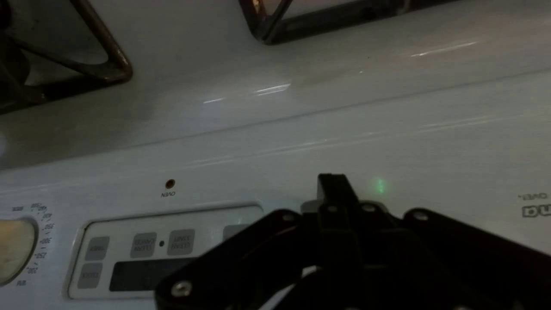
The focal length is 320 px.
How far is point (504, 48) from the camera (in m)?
0.265
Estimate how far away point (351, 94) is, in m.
0.297
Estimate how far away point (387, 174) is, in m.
0.178
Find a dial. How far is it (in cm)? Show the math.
Position in the image: (13, 249)
Opposite edges: (19, 218), (19, 274)
Span in pixels = 274 - 218 = 56 px
Real span: about 4.3 cm
Distance from the camera = focal length * real span / span in pixels = 320 * 4.3 / 56 = 24.6 cm
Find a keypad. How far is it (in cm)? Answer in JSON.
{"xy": [125, 241], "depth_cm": 21.9}
